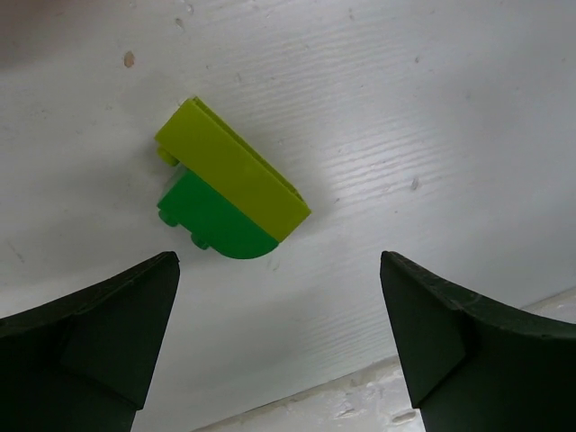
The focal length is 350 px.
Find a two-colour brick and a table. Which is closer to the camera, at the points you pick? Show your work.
Two-colour brick: pixel (229, 180), depth ≈ 13.3 cm
Table: pixel (432, 108), depth ≈ 17.0 cm
Comparison: 13.3 < 17.0
Closer to the camera: two-colour brick
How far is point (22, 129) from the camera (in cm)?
14.0
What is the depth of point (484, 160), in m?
0.186
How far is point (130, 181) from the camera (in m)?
0.156
